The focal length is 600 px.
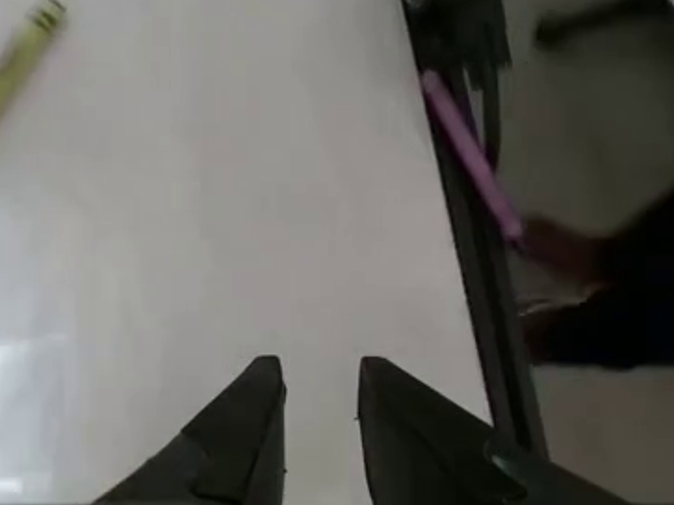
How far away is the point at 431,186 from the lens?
10.33 inches

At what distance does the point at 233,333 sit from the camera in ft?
0.723

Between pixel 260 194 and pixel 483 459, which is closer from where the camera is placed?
pixel 483 459

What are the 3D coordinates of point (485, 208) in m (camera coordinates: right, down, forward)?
(0.060, -0.018, 0.259)

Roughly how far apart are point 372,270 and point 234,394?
6.33 inches

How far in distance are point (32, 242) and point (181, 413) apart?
3.19 inches

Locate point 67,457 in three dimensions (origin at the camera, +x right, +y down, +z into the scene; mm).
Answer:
(-91, 70, 191)

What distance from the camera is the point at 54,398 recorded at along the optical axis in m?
0.195

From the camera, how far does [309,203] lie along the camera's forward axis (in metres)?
0.243

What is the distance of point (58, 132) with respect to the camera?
21.6 centimetres

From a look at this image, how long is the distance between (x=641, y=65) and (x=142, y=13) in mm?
1314

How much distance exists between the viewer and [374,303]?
0.242 m

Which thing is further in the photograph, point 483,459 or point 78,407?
point 78,407

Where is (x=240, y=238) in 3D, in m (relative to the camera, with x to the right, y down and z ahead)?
(-0.038, -0.005, 0.230)

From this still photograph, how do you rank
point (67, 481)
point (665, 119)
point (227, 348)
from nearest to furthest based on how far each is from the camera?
point (67, 481)
point (227, 348)
point (665, 119)

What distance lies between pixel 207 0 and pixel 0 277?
0.139 m

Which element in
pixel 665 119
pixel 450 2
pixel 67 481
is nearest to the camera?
pixel 67 481

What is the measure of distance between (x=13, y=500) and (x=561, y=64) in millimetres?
1290

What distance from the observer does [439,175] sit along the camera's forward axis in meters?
0.264

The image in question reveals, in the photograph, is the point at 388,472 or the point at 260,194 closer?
the point at 388,472

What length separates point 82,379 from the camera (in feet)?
0.653

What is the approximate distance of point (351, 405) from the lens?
0.229 metres

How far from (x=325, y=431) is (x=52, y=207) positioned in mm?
131
